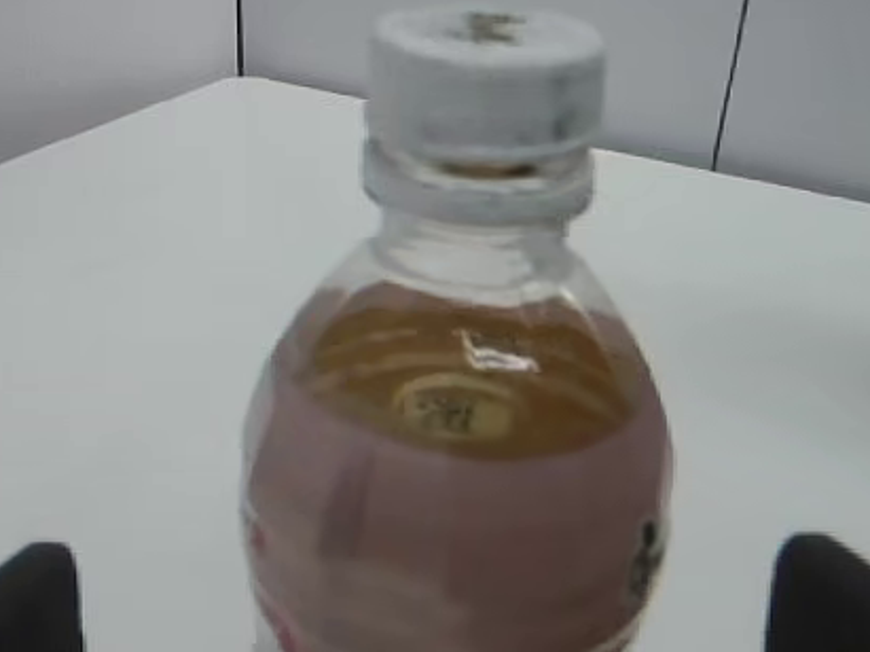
Operator: To point the jaws dead-on at the bottle at (458, 532), how much should they move horizontally and vertically in the end effector's frame? Use m.
Robot: Right 0.004 m, up 0.005 m.
Operator: What's the camera depth reading for the bottle at (458, 532)? Use m.
Robot: 0.126 m.
